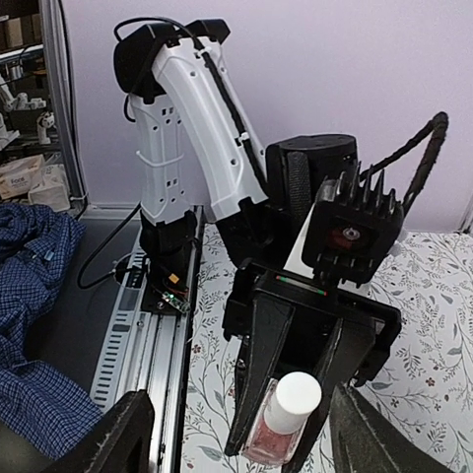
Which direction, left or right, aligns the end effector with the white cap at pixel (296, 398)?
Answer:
I'm going with right.
